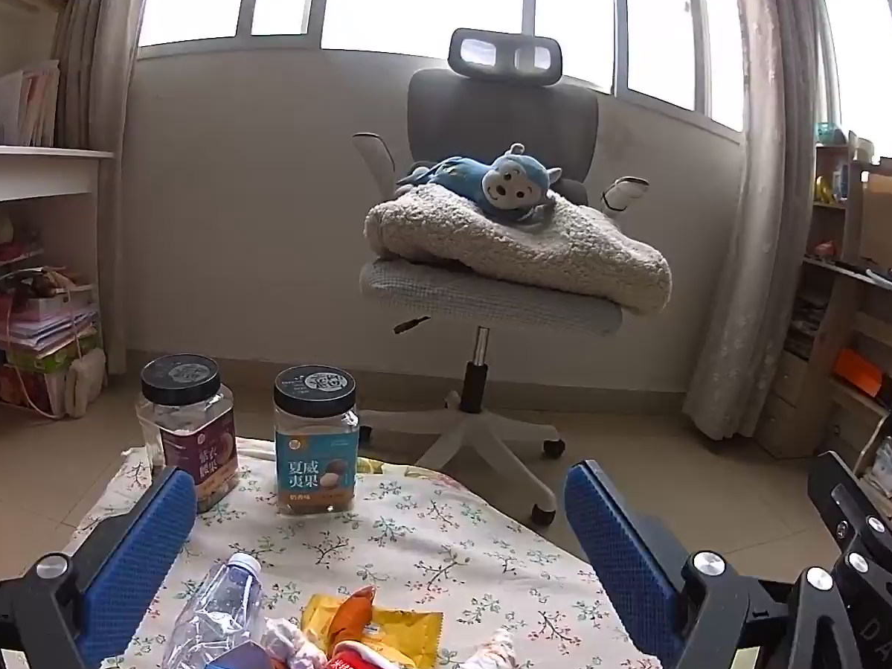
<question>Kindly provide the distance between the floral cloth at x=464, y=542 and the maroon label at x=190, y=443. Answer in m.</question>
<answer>0.328 m</answer>
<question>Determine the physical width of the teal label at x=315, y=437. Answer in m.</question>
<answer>0.088 m</answer>
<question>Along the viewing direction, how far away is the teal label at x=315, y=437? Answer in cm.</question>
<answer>48.2 cm</answer>
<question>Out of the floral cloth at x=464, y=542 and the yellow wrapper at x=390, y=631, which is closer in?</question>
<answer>the yellow wrapper</answer>
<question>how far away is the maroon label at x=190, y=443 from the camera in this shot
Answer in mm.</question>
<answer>459 mm</answer>
